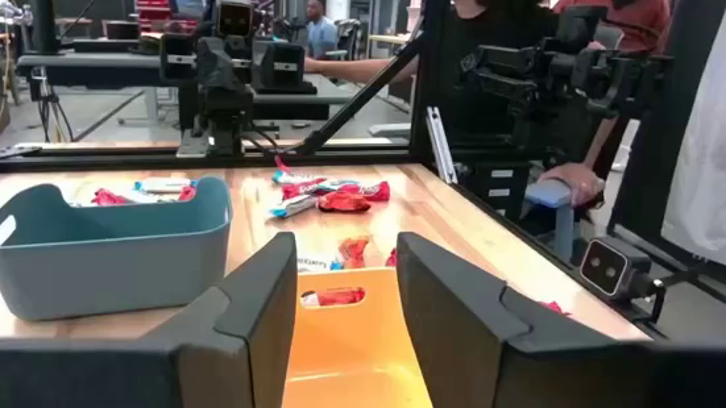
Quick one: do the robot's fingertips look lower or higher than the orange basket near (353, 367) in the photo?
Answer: Higher.
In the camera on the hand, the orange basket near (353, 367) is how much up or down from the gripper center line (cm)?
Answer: Down: 18.3 centimeters.
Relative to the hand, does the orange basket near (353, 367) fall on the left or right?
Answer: Right.
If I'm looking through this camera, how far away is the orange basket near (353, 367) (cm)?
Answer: About 31.1 centimeters.
